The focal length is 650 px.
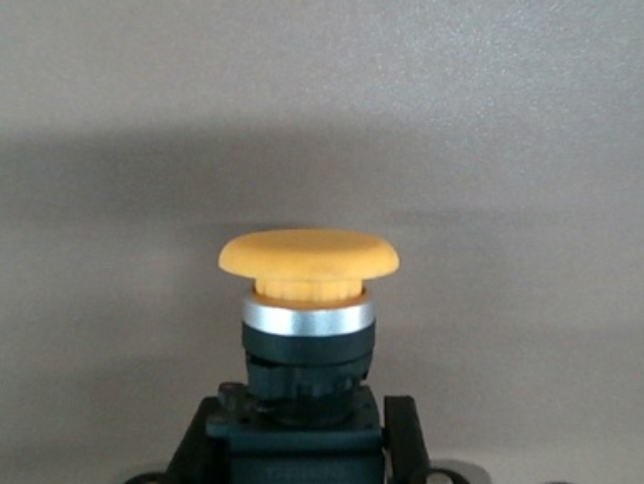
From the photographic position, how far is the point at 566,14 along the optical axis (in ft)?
0.60

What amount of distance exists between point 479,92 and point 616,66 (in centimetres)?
4.1

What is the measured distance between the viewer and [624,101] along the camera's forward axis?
7.32 inches

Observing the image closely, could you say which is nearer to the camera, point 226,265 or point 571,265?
point 226,265

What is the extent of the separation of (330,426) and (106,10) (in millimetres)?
133

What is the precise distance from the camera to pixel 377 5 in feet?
0.60

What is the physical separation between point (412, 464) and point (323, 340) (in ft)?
0.10

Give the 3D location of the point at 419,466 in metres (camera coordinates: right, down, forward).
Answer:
(0.019, 0.043, 0.128)

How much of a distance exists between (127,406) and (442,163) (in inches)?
4.86

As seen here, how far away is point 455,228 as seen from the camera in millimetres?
195

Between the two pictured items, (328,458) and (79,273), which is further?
(79,273)

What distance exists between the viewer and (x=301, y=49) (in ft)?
0.61

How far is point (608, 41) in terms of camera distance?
0.18 metres

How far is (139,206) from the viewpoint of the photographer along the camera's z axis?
0.20m

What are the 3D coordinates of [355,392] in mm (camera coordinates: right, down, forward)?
(8, 33, 147)

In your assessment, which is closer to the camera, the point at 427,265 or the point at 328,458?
the point at 328,458

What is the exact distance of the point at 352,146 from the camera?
19.1cm

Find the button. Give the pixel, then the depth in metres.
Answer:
(308, 295), 0.134 metres
